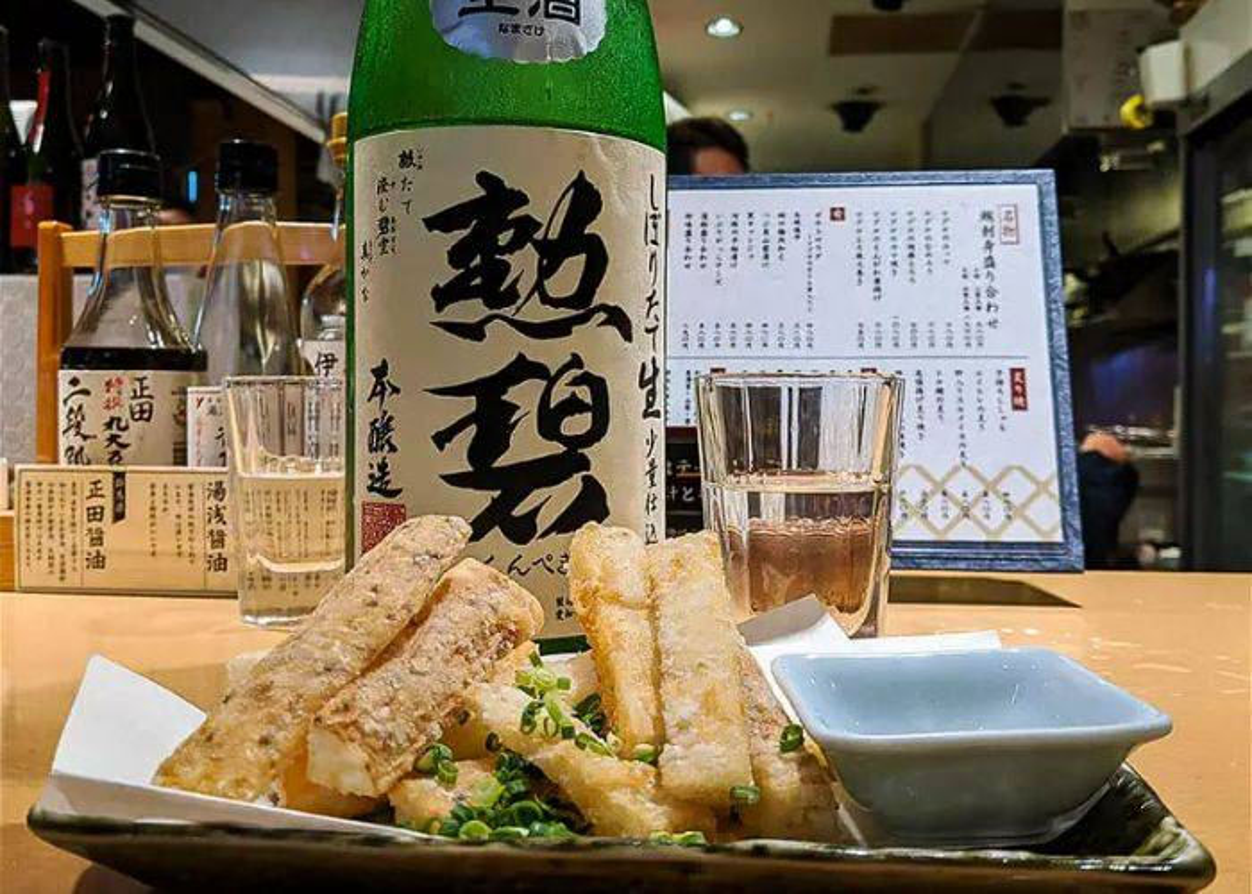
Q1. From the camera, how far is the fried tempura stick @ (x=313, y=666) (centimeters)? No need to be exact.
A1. around 46 centimeters

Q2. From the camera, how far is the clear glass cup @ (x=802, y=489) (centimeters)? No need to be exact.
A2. around 65 centimeters

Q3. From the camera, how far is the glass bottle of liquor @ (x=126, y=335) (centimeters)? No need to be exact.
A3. around 81 centimeters

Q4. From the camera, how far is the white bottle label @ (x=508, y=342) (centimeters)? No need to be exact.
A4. around 58 centimeters

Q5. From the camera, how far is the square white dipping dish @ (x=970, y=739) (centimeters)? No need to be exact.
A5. around 43 centimeters

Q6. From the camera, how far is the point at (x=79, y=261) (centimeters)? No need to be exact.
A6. around 85 centimeters

